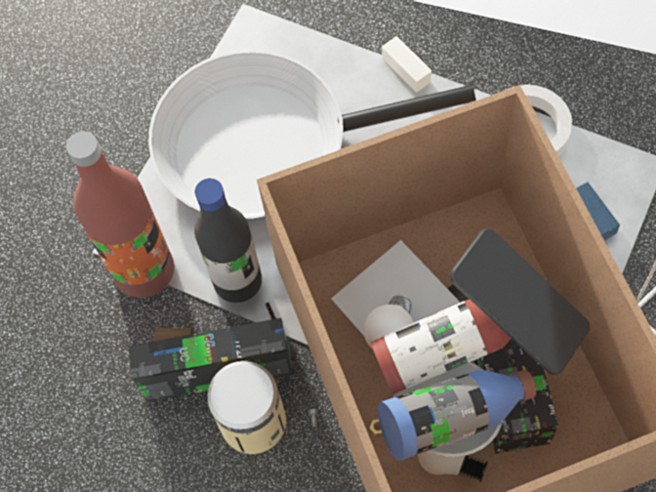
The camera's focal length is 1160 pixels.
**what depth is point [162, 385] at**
Maybe 1.30 m.

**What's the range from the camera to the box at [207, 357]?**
The depth is 1.27 m.

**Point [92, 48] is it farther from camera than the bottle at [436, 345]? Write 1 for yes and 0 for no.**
1

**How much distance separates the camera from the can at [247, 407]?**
It's 1.22 m away.

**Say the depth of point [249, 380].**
Estimated at 1.23 m.

